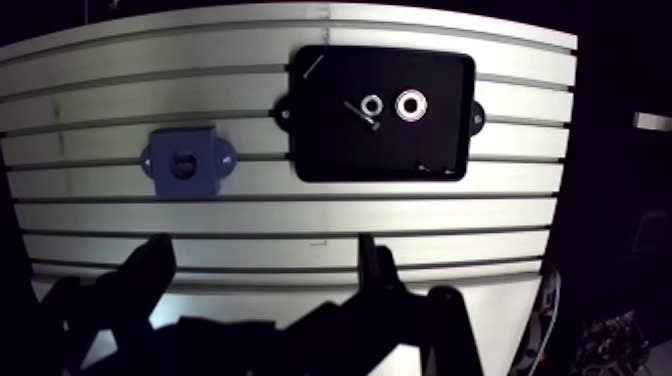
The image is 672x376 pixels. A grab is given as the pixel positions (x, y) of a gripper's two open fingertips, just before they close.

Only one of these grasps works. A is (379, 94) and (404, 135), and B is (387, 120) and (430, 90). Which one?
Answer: B

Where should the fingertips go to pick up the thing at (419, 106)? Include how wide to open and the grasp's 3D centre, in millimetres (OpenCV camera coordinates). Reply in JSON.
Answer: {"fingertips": [[398, 125], [419, 81]], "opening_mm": 57, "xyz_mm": [86, -107, 416]}

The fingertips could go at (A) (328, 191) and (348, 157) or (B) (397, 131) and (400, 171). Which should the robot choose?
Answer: A

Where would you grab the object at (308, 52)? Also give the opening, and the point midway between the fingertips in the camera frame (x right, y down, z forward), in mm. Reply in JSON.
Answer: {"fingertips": [[380, 186], [381, 163]], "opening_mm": 28, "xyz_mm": [57, -28, 444]}

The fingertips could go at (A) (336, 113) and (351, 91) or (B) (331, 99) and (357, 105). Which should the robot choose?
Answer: A

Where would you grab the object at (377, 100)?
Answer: [[350, 123], [380, 86]]

